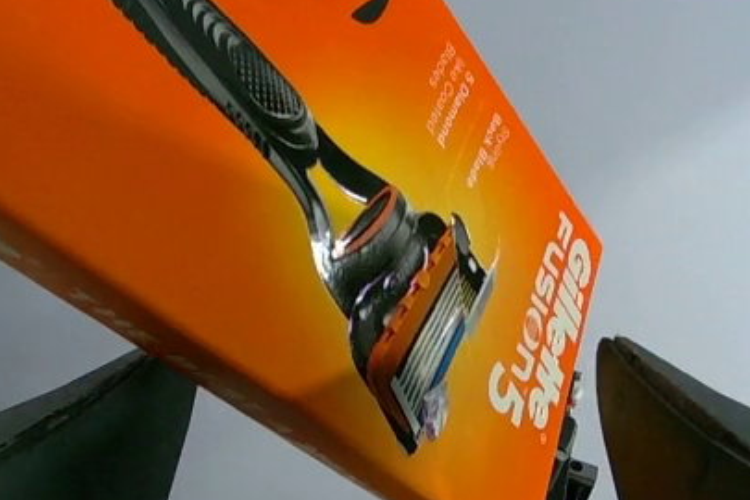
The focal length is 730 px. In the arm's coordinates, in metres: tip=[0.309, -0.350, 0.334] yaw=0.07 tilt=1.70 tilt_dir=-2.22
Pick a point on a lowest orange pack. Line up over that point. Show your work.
Lowest orange pack: at (152, 50)
Spot straight below the gripper: (397, 345)
Error right in the image ≈ 0.036 m (measured in the arm's xy plane; from this camera angle, the point appears left of the landing spot)
Error up in the image ≈ -0.049 m (measured in the arm's xy plane; from this camera angle, the point appears above the landing spot)
Image right, in the arm's axes = (cos(yaw), sin(yaw)) = (cos(0.07), sin(0.07)) = (0.998, 0.070)
Image up, in the arm's axes = (-sin(yaw), cos(yaw)) = (-0.070, 0.998)
Move = error right · image right + error up · image up = 0.036 · (0.998, 0.070) + (-0.049) · (-0.070, 0.998) = (0.039, -0.046) m
Target = tip + move = (0.309, -0.350) + (0.039, -0.046) = (0.348, -0.396) m
Length of the move = √(0.039² + (-0.046)²) = 0.060 m
Lined up already (within 0.02 m)? 0.060 ≥ 0.02, so no
